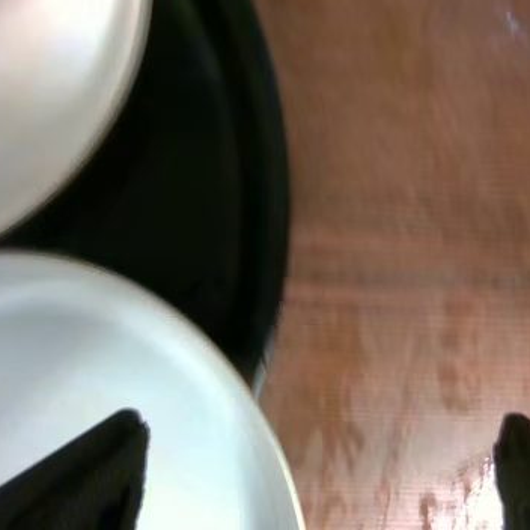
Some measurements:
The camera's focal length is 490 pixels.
Prompt: Does the plate at pixel <9, 344> appear on the left or right relative to the tool tip? Answer in a sentence.
Response: Relative to the gripper, the plate at pixel <9, 344> is on the left.

Prompt: So how far away from us is the plate at pixel <9, 344> in this picture? Answer in a sentence.
Response: From the look of it, the plate at pixel <9, 344> is 140 mm from the camera.

